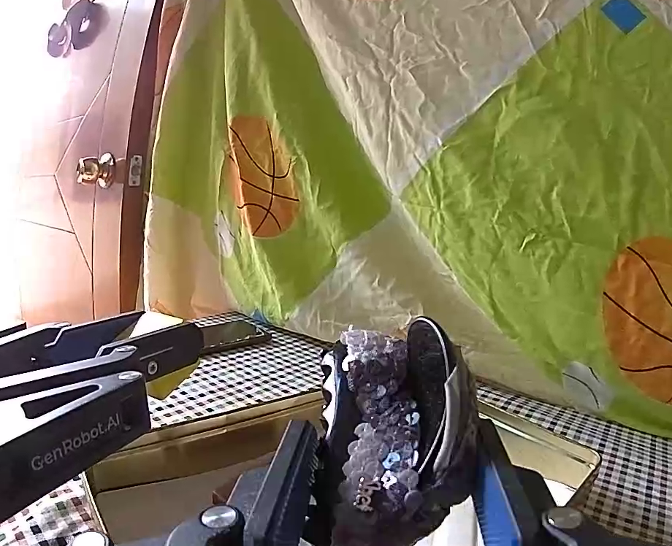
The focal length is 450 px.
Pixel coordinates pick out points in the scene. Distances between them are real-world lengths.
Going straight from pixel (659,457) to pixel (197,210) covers 69.7 centimeters.
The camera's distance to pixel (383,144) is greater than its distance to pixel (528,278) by 7.6 centimeters.
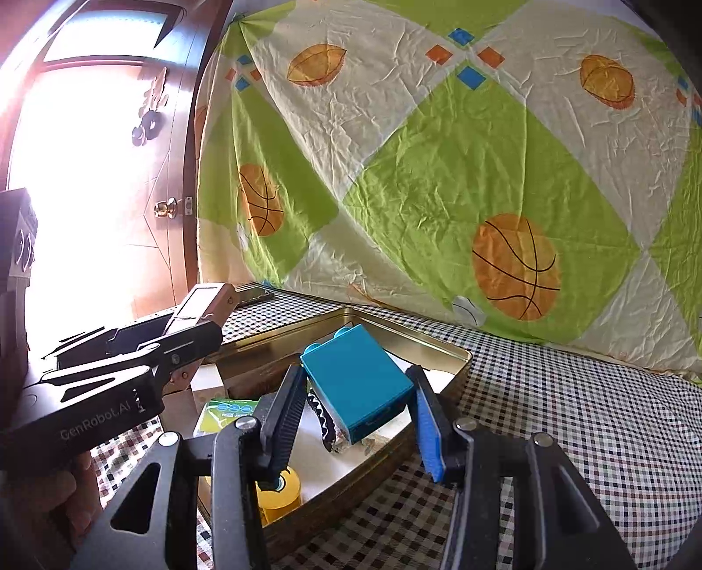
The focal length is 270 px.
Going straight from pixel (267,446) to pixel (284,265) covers 50.8 centimeters.
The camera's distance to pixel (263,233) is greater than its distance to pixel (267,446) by 47.4 centimeters.
